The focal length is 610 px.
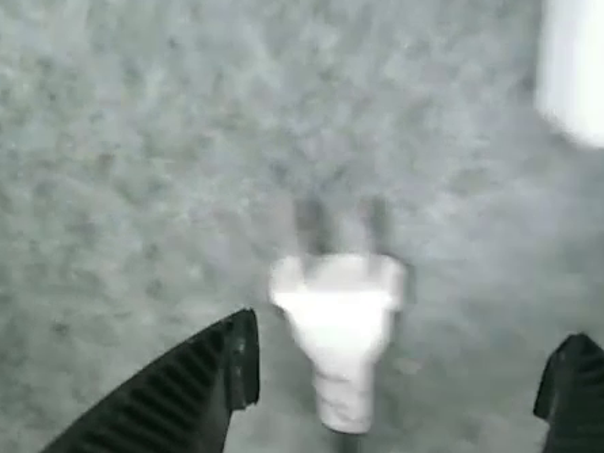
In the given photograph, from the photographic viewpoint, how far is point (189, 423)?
0.307 feet

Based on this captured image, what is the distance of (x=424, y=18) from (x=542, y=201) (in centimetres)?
4.2

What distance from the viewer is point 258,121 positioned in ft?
0.38

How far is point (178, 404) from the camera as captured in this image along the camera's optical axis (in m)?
0.10

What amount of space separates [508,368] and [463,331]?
0.047 feet

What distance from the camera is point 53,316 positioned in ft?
0.47

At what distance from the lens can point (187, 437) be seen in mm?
92

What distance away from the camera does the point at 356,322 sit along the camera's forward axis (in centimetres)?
12.8

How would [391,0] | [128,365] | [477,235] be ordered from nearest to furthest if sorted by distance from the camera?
[391,0]
[477,235]
[128,365]

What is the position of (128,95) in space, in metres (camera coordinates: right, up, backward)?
(-0.033, 0.025, -0.115)

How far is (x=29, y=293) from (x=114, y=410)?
63 millimetres

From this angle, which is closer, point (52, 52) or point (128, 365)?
point (52, 52)

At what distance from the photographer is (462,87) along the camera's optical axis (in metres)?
0.11

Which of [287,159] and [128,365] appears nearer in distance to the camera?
[287,159]

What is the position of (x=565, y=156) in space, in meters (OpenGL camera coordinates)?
(0.048, 0.013, -0.112)

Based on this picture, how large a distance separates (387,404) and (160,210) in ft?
0.23

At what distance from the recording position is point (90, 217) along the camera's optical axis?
130 millimetres

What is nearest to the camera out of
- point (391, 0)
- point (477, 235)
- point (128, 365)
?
point (391, 0)

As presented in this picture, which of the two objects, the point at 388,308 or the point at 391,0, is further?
the point at 388,308

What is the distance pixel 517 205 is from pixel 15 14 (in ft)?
0.33

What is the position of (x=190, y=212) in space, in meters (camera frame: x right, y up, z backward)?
(-0.023, 0.003, -0.126)

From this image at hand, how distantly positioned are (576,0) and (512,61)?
0.02 m

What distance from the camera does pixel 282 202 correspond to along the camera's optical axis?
0.12 m
